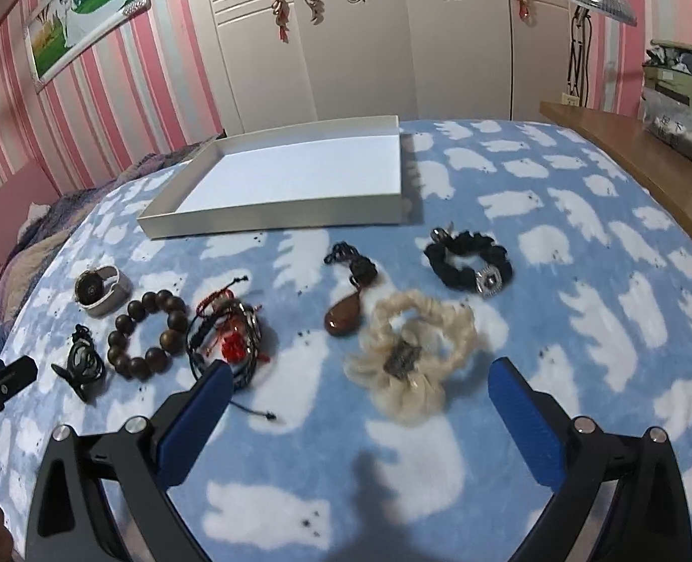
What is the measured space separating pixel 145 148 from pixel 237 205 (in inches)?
77.49

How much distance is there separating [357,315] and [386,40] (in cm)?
109.0

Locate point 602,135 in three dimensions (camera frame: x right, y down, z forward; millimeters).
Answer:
(505, -284, 399)

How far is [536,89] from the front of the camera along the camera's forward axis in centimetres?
89.1

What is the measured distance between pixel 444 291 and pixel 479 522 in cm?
16.3

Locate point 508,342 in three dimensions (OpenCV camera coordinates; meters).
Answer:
(0.108, 0.042, 0.183)

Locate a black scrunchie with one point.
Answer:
(468, 261)

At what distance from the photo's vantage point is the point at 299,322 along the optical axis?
0.223 m

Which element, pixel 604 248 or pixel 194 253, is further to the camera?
pixel 194 253

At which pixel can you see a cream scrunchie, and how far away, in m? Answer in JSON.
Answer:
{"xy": [410, 352], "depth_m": 0.177}

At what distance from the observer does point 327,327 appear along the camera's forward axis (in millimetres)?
212

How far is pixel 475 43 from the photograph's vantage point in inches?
31.82

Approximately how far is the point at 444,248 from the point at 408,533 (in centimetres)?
19.9

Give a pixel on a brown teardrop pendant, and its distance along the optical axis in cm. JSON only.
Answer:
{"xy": [343, 317], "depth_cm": 21.2}

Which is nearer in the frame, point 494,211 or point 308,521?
point 308,521

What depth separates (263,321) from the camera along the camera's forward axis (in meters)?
0.229

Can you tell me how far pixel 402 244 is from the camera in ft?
0.868

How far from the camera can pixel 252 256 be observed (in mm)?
284

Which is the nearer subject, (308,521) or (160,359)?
(308,521)

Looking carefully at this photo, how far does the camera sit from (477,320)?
0.200m
